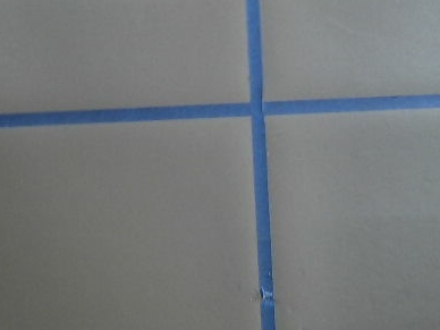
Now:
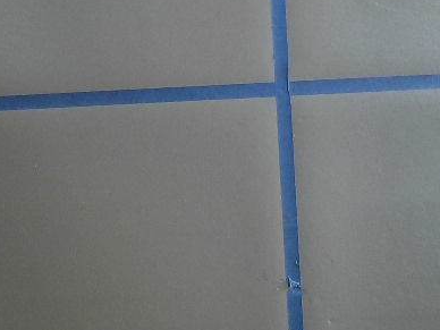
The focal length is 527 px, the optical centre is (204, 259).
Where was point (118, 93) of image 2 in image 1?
[101, 112]
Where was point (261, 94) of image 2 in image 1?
[237, 114]
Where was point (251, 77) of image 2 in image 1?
[227, 98]
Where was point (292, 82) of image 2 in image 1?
[266, 102]
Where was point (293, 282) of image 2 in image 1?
[266, 293]
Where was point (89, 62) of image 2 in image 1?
[73, 83]
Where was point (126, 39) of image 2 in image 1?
[109, 61]
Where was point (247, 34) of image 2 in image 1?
[224, 57]
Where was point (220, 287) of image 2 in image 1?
[197, 297]
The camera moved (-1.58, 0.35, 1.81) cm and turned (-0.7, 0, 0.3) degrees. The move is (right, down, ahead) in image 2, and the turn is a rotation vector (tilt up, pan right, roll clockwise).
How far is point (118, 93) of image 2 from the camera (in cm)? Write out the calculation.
Same point in image 1: (101, 112)
Lens distortion: small
Without the rotation = (101, 112) rotated by (0.7, 0, -0.3) degrees = (100, 106)
Parallax in x = 100 − 118 = -18 px
Pixels from centre = 100 − 204 = -104 px
Depth = (focal length × move right − pixels from centre × move ahead) ÷ parallax = (527 × (-1.58) − (-104) × 1.81) ÷ (-18) = (-832.66 − (-188.24)) ÷ (-18) = -644.42 ÷ (-18) = 35.8 cm
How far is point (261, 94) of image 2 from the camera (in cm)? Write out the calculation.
Same point in image 1: (237, 114)
Lens distortion: small
Without the rotation = (237, 114) rotated by (0.7, 0, -0.3) degrees = (236, 107)
Parallax in x = 236 − 261 = -25 px
Pixels from centre = 236 − 204 = 32 px
Depth = (focal length × move right − pixels from centre × move ahead) ÷ parallax = (527 × (-1.58) − 32 × 1.81) ÷ (-25) = (-832.66 − 57.92) ÷ (-25) = -890.58 ÷ (-25) = 35.6 cm
